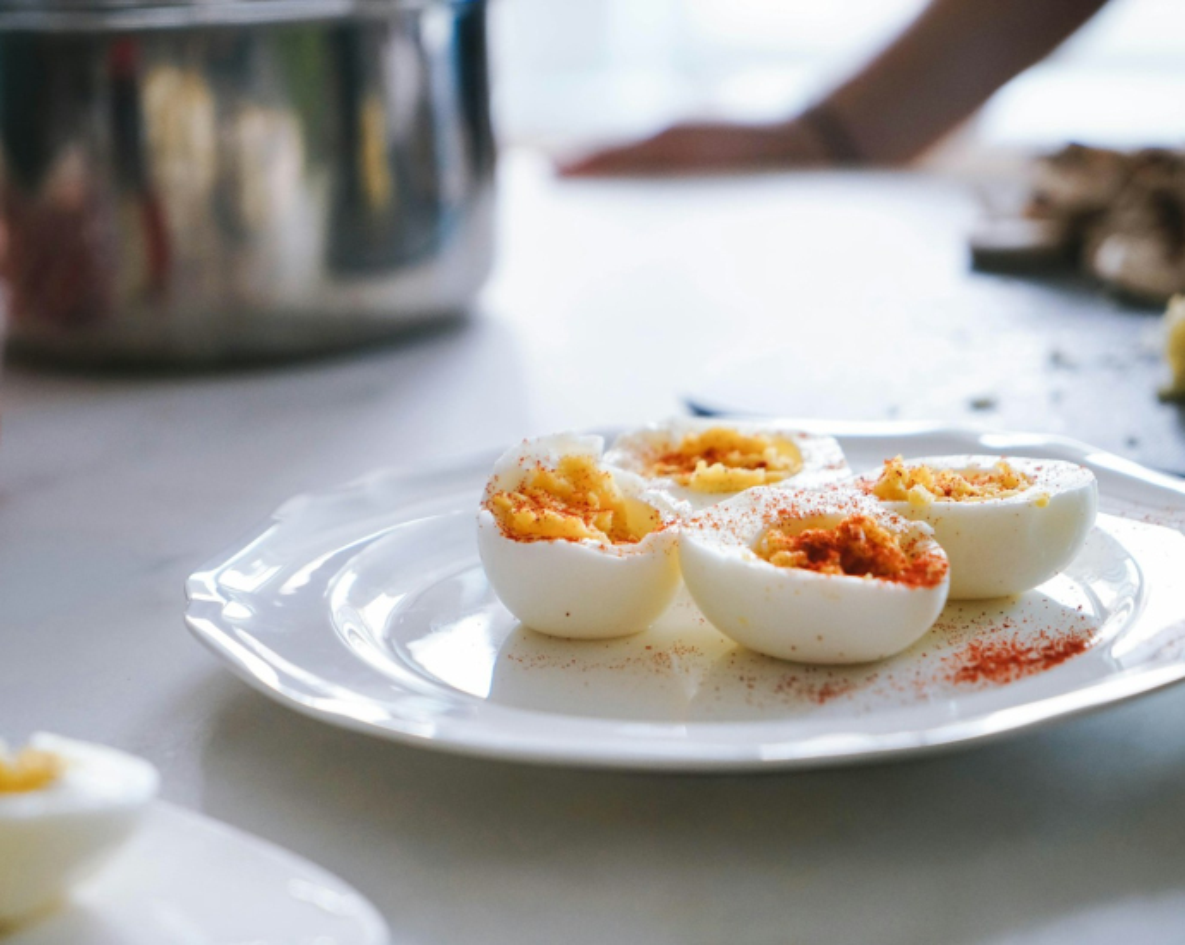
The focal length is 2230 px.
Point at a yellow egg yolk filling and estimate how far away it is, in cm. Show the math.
Location: (850, 552)
Edges: (759, 538), (947, 566)
Size in the image = sqrt((947 - 759)**2 + (566 - 538)**2) = 190 px
Actual size ~ 3.7 cm
Distance from the camera = focal length * actual size / size in the image = 2230 * 3.7 / 190 = 43.4 cm
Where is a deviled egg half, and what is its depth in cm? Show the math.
Location: (813, 576)
Edges: (679, 555), (943, 593)
Size in the image = sqrt((943 - 679)**2 + (593 - 555)**2) = 267 px
Actual size ~ 5.1 cm
Distance from the camera = focal length * actual size / size in the image = 2230 * 5.1 / 267 = 42.6 cm
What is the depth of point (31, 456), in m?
0.569
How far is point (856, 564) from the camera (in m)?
0.431
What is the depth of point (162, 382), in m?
0.617
